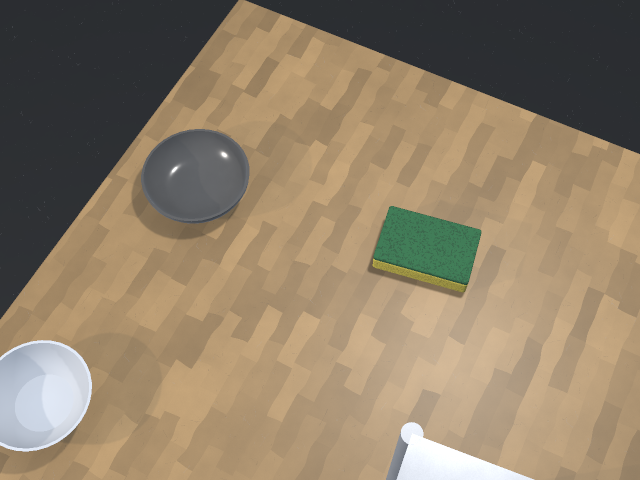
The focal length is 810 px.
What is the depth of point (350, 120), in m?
1.044
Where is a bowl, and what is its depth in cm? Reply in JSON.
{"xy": [41, 394], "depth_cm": 87.7}
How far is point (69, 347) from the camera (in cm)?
86.8
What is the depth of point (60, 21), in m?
2.284
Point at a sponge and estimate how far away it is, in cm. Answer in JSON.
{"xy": [427, 248], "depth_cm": 92.7}
